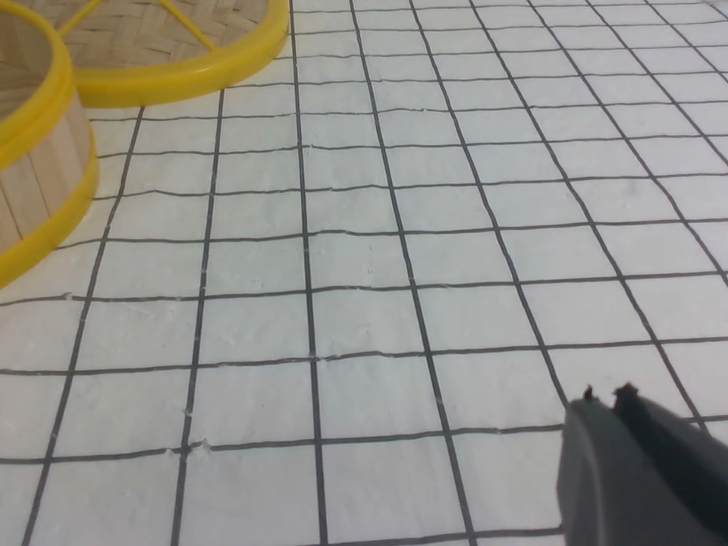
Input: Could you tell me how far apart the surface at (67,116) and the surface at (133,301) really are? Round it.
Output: About 10 cm, straight-line.
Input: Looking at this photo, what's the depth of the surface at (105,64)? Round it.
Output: About 42 cm.
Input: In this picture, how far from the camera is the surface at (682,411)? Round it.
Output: Roughly 26 cm from the viewpoint.
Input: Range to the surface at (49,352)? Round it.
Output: Its depth is about 28 cm.
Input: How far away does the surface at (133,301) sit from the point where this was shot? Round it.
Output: Estimated at 30 cm.
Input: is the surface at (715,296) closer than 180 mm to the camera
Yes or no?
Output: no
